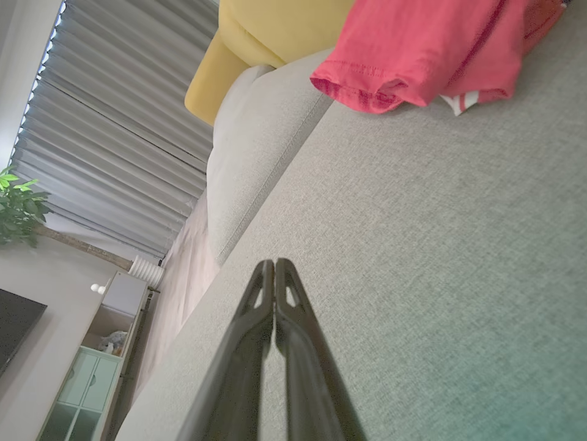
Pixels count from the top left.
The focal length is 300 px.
In camera coordinates, the spot at (492,215) has a depth of 14.2 centimeters.
Measured from the camera, the spot at (170,251) is 364.8 centimeters away.
The range from the camera to the spot at (7,179) is 269.9 centimeters.
Between the spot at (291,109) and the spot at (520,422), the one that comes first in depth is the spot at (520,422).
The spot at (101,175) is at a depth of 343.6 centimeters.
Relative to the camera, the spot at (235,229) sits at a depth of 63.2 centimeters.
Straight-line distance, the spot at (101,175) to the spot at (520,422): 413.0 centimeters.
